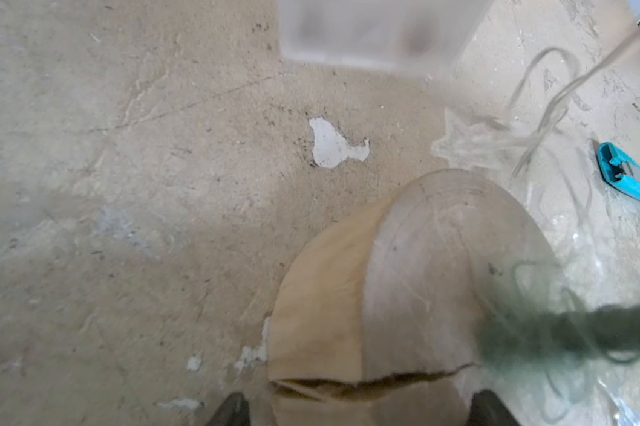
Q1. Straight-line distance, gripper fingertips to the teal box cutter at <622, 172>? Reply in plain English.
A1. Estimated at 12.0 inches.

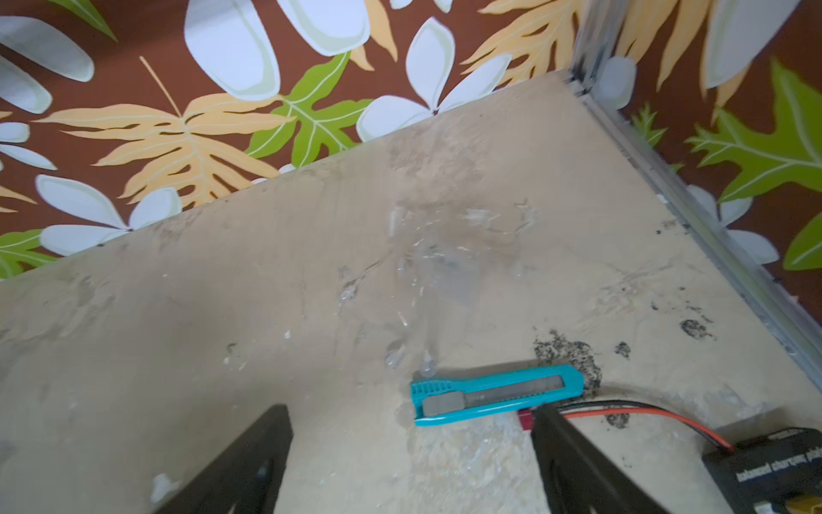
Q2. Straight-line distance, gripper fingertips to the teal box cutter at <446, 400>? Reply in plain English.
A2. Estimated at 6.4 inches.

